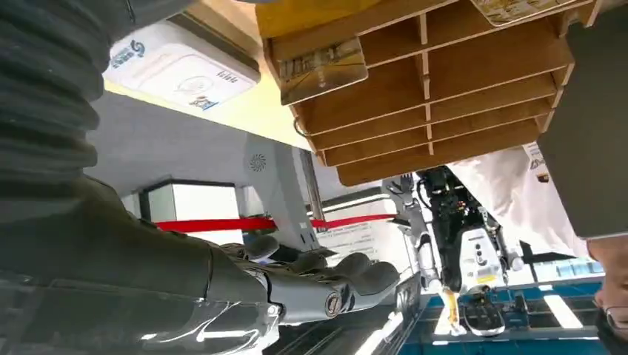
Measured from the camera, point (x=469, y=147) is 30.8 cm away.
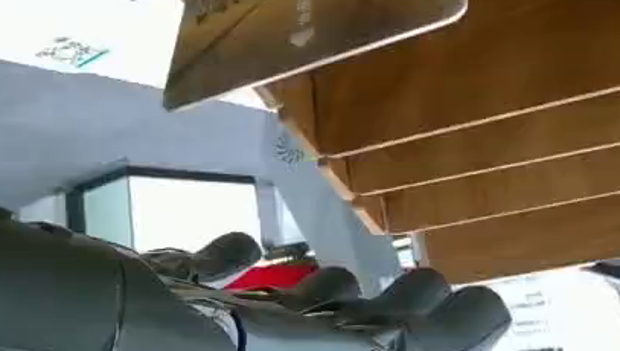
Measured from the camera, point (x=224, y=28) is 11.8 cm away.
